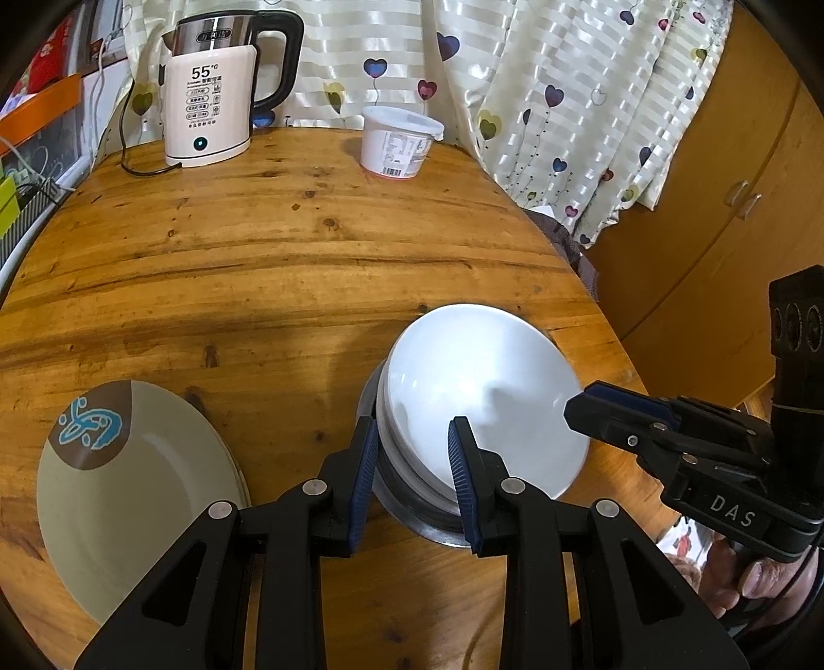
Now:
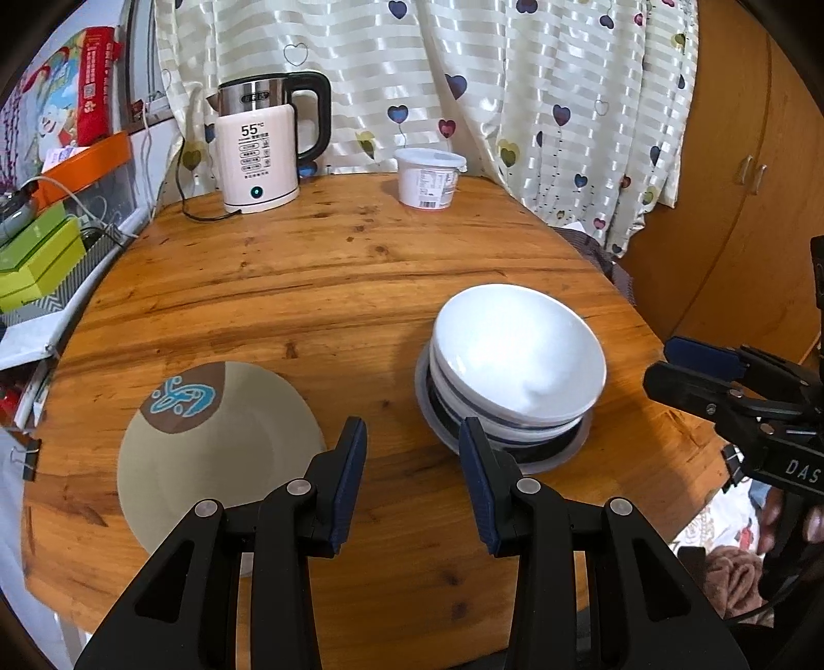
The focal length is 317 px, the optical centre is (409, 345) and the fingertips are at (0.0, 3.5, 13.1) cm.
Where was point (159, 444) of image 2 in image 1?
[71, 480]
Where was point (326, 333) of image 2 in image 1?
[254, 334]
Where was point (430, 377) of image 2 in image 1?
[375, 410]
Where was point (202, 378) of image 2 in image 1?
[108, 401]
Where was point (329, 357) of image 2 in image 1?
[256, 368]
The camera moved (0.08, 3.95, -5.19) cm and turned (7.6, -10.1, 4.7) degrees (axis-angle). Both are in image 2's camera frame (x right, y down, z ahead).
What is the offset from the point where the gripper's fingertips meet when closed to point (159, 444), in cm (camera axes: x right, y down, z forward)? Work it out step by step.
Same point in image 1: (71, 480)
Lens distortion: too large to triangulate
Estimated depth ≈ 15.5 cm
Right of the camera ≈ -16.7 cm
Down from the camera ≈ 6.6 cm
From the fingertips = (right, down, depth) − fingertips = (-16.7, 6.6, 15.5) − (0.0, 3.5, 13.1) = (-16.7, 3.1, 2.4) cm
Is that point where the fingertips would close? no
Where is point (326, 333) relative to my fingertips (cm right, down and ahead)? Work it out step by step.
Same point in image 1: (254, 334)
Lens distortion: small
Without the rotation = (254, 334) rotated by (-7.6, 10.1, -4.7) degrees = (319, 385)
Disparity in y = 385 − 333 = 52 px
Pixels from centre = 385 − 345 = 40 px
Depth = (focal length × move down − pixels from centre × move ahead) / disparity = (317 × 3.95 − 40 × (-5.19)) / 52 = (1252.15 − (-207.6)) / 52 = 1459.75 / 52 = 28.1 cm
Right of the camera ≈ -7.6 cm
Down from the camera ≈ -1.1 cm
From the fingertips = (right, down, depth) − fingertips = (-7.6, -1.1, 28.1) − (0.0, 3.5, 13.1) = (-7.6, -4.6, 15.0) cm
Is that point where the fingertips would close? no
